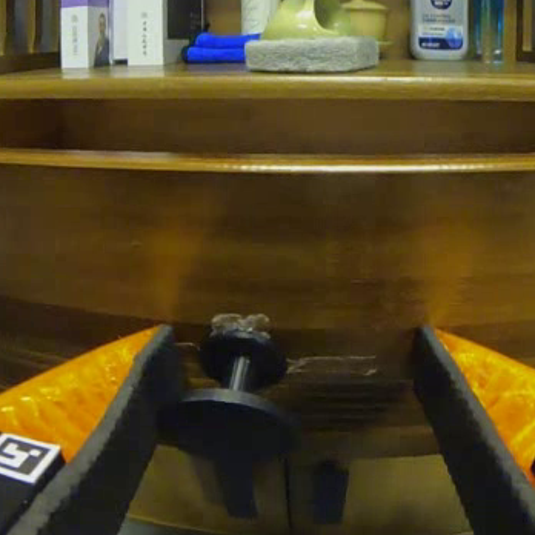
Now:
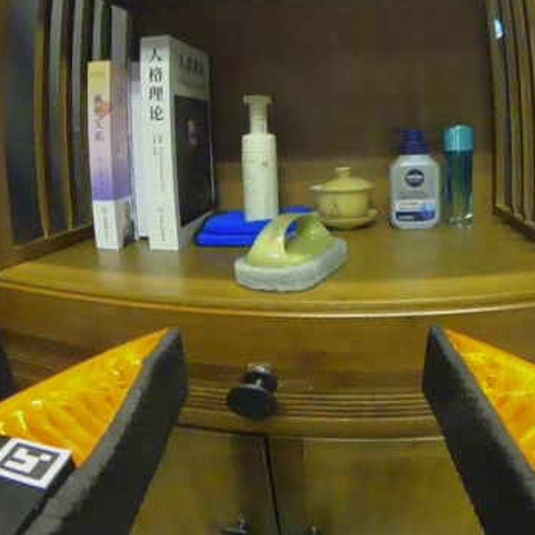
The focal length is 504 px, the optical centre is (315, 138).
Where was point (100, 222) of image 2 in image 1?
[69, 33]
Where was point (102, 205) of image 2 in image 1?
[72, 12]
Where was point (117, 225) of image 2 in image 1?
[89, 39]
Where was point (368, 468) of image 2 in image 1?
hidden
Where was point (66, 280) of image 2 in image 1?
[21, 86]
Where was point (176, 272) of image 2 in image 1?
[162, 73]
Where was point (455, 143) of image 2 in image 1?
out of view
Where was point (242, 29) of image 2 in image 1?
out of view
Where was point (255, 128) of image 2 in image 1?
out of view
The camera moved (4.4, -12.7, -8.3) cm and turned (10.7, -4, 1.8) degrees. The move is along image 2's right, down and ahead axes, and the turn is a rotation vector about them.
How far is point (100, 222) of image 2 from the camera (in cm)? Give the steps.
In image 1: (69, 33)
Lens distortion: too large to triangulate
Depth by eye ≈ 52.4 cm
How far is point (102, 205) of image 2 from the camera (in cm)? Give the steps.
In image 1: (72, 12)
Lens distortion: too large to triangulate
Depth by eye ≈ 52.4 cm
